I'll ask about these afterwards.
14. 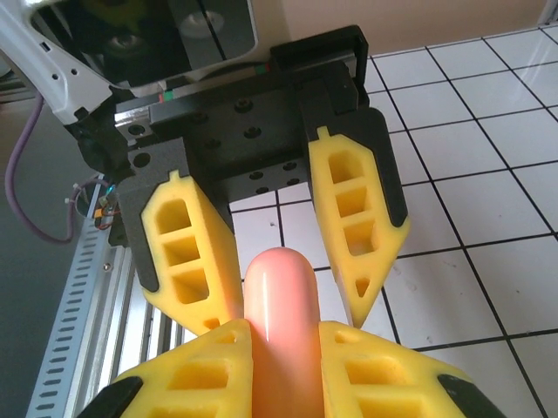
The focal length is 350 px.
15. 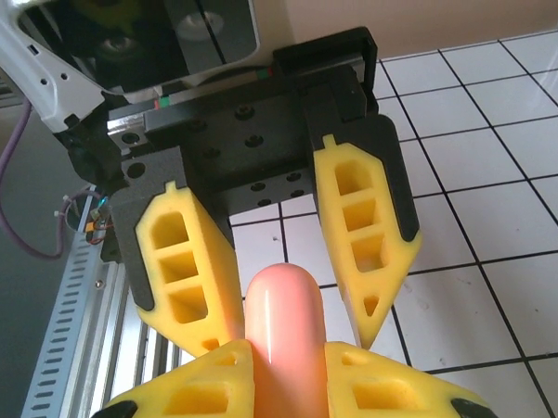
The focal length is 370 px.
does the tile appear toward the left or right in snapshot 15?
right
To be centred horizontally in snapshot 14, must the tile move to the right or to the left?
left
